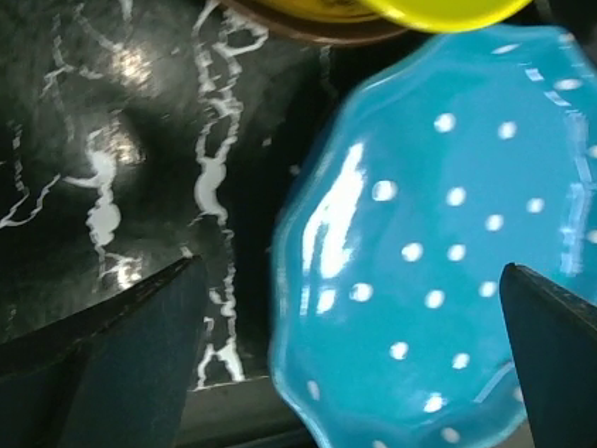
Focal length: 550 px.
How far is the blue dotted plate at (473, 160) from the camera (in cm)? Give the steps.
True size ≈ 18.4 cm
Edges: (315, 437), (577, 49)
Size in the image = sqrt((577 - 315)^2 + (437 - 49)^2) = 468 px
Distance = focal length * true size / size in the image = 550 * 18.4 / 468 = 21.6 cm
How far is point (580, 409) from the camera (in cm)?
10.1
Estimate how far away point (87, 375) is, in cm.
8.4
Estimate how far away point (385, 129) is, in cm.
20.0
